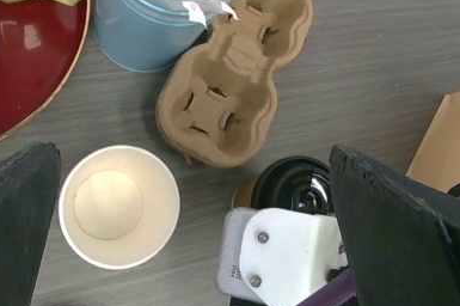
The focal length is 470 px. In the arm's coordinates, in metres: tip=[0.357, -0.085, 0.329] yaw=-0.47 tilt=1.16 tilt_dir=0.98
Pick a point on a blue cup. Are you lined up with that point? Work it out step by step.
Blue cup: at (143, 35)
Spot straight below the gripper: (105, 197)
Offset right in the picture: about 0.017 m
Offset up in the picture: about 0.126 m
Picture right, in the arm's axes = (cos(yaw), sin(yaw)) = (cos(-0.47), sin(-0.47)) = (0.892, -0.453)
Picture up, in the arm's axes = (-sin(yaw), cos(yaw)) = (0.453, 0.892)
Move = offset right * picture right + offset up * picture up = 0.017 * (0.892, -0.453) + 0.126 * (0.453, 0.892) = (0.072, 0.105) m
New position = tip + move = (0.357, -0.085) + (0.072, 0.105) = (0.429, 0.020) m
Distance to move = sqrt(0.072^2 + 0.105^2) = 0.127 m
Lined up (within 0.02 m)? 0.127 >= 0.02, so no
